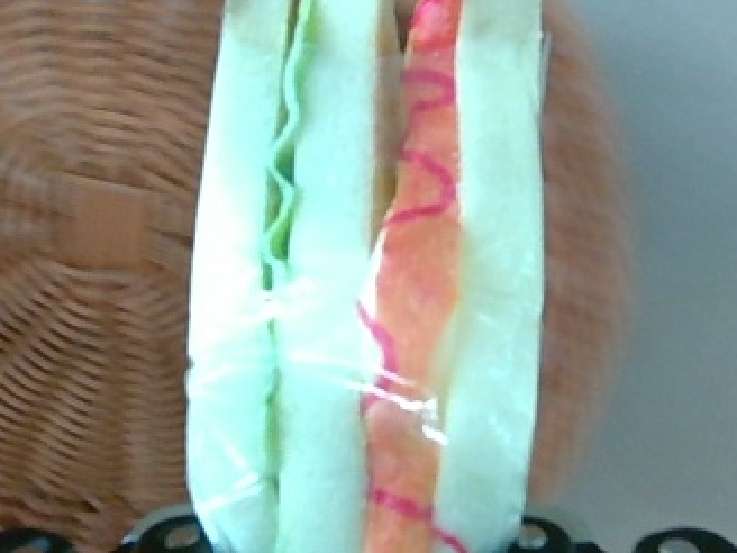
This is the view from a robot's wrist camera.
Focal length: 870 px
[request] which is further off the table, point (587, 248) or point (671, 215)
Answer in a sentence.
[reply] Point (587, 248) is higher.
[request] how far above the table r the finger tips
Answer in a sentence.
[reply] The drop is 12.9 cm.
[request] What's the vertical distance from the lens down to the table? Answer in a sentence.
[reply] It's 27.1 cm up.
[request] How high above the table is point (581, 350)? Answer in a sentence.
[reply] It's 5.7 cm up.
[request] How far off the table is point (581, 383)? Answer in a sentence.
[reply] It's 5.8 cm up.
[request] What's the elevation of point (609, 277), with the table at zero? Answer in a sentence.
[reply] It's 5.7 cm up.
